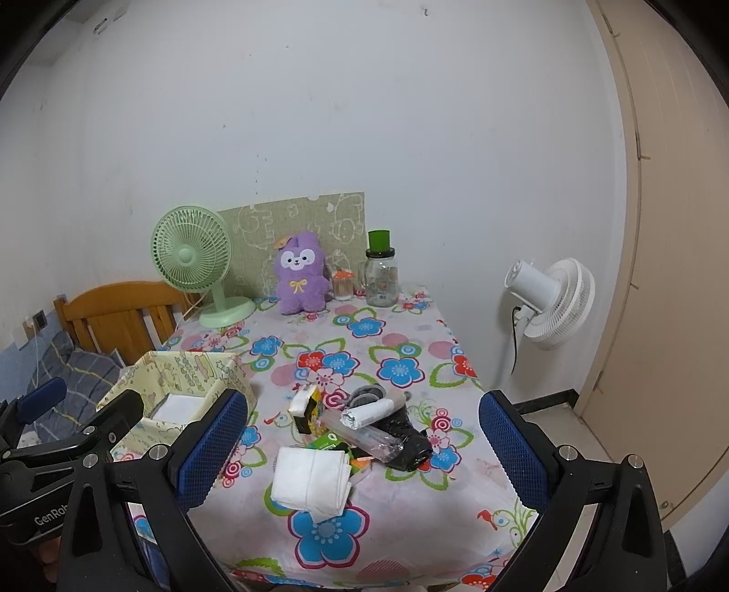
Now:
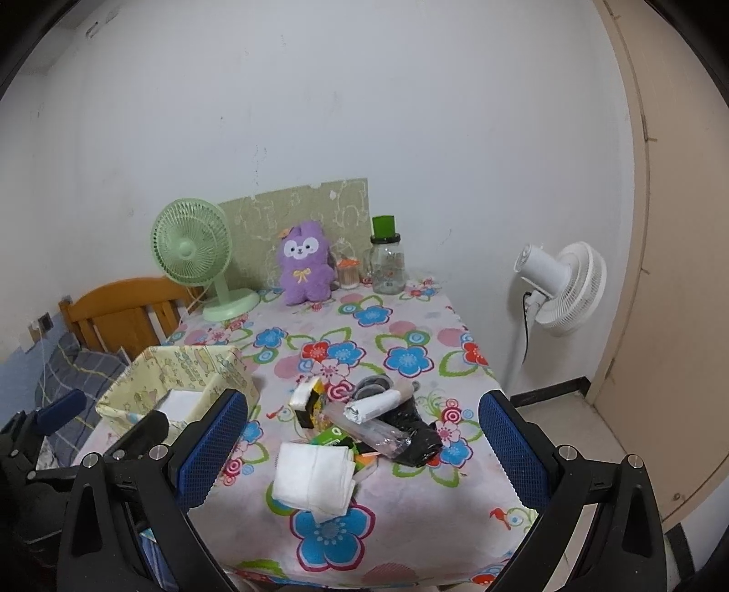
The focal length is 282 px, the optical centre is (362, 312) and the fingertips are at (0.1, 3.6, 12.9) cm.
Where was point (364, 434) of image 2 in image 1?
[359, 440]
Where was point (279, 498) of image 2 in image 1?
[277, 499]
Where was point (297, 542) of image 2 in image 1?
[295, 541]
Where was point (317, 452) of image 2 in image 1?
[314, 456]
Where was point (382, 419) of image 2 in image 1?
[375, 426]
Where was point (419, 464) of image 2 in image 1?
[411, 469]
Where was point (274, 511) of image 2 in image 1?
[273, 511]
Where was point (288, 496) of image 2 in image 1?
[286, 497]
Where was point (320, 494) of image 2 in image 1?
[318, 495]
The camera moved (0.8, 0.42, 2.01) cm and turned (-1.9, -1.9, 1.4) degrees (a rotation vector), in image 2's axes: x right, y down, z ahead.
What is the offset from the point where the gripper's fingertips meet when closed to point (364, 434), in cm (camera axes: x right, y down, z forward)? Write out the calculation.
Match in image 1: (359, 440)
Lens distortion: small
With the camera's turn undone = (359, 440) rotated by (1.9, 1.9, -1.4) degrees = (371, 429)
Parallax in x = 371 − 364 = 7 px, too small to triangulate
Estimated depth ≈ 27.3 cm
Right of the camera ≈ 0.2 cm
Down from the camera ≈ 12.7 cm
Offset = (right, down, depth) − fingertips = (0.2, 12.7, 27.3) − (0.1, 3.6, 12.9) = (0.1, 9.1, 14.4) cm
Would the fingertips close on that exact spot? no
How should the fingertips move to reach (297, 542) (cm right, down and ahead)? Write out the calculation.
Match in image 1: (295, 541)
Lens distortion: noticeable, but triangulation still works here
With the camera's turn undone = (295, 541) rotated by (1.9, 1.9, -1.4) degrees = (312, 526)
Parallax in y = 526 − 542 = -16 px
Pixels from centre = 526 − 312 = 214 px
Depth = (focal length × move down − pixels from centre × move ahead) / parallax = (282 × 0.42 − 214 × 2.01) / (-16) = (118.44 − 430.14) / (-16) = -311.7 / (-16) = 19.5 cm
Right of the camera ≈ -6.2 cm
Down from the camera ≈ 22.0 cm
Offset = (right, down, depth) − fingertips = (-6.2, 22.0, 19.5) − (0.1, 3.6, 12.9) = (-6.3, 18.4, 6.6) cm
Would the fingertips close on that exact spot? no
